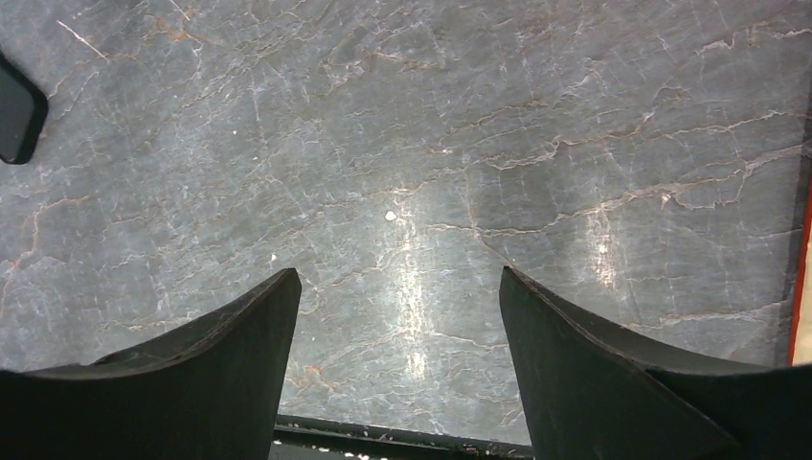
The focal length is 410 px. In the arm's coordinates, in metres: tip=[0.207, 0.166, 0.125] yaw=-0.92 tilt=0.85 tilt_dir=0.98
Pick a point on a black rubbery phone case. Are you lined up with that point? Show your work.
Black rubbery phone case: at (24, 101)
Where the gripper would land if lowered vertically: (464, 242)
Offset right in the picture ≈ -0.387 m
Offset up in the picture ≈ 0.115 m
Picture right, in the arm's axes = (cos(yaw), sin(yaw)) = (cos(-0.92), sin(-0.92)) = (0.606, -0.796)
Picture up, in the arm's axes = (-sin(yaw), cos(yaw)) = (0.796, 0.606)
Move = offset right × picture right + offset up × picture up = -0.387 × (0.606, -0.796) + 0.115 × (0.796, 0.606) = (-0.143, 0.378) m
New position = tip + move = (0.207, 0.166) + (-0.143, 0.378) = (0.064, 0.544) m
Length of the move = √((-0.143)² + 0.378²) = 0.404 m
Lined up (within 0.02 m)? 0.404 ≥ 0.02, so no
